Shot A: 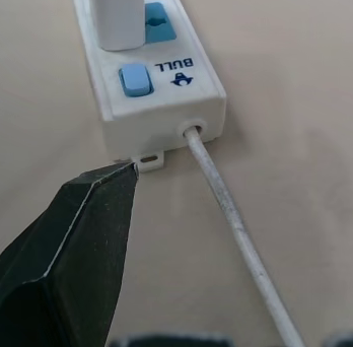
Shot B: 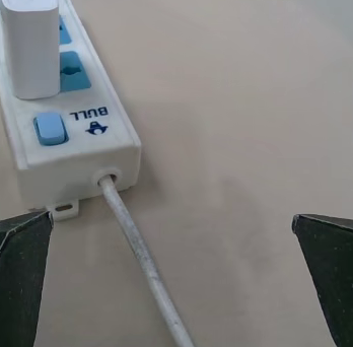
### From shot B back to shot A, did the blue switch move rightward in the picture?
Yes

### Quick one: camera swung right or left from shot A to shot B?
Right

